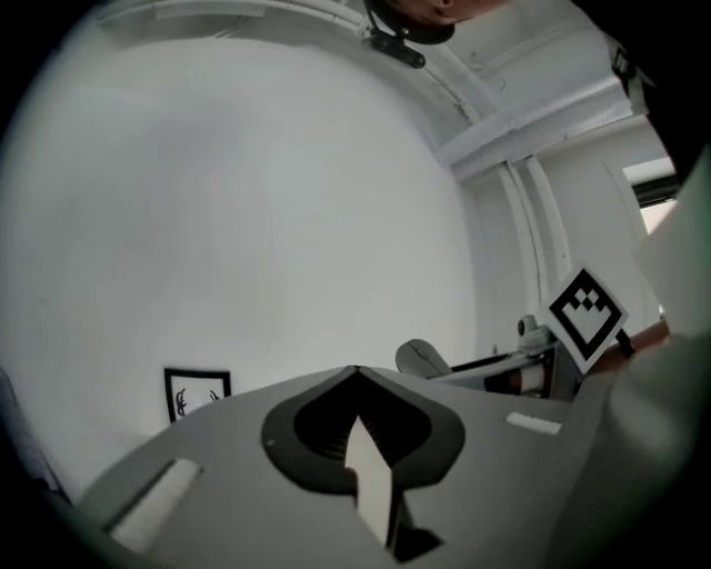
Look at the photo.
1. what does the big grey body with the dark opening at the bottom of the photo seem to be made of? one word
plastic
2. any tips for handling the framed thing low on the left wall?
hold it by the edges of its frame and keep it level so it doesn't slip.
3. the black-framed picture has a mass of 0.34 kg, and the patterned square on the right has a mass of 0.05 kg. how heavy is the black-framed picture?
the black-framed picture has a mass of 0.34 kg.
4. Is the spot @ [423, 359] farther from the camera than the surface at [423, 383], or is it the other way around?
the spot @ [423, 359]
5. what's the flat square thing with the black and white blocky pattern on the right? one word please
marker
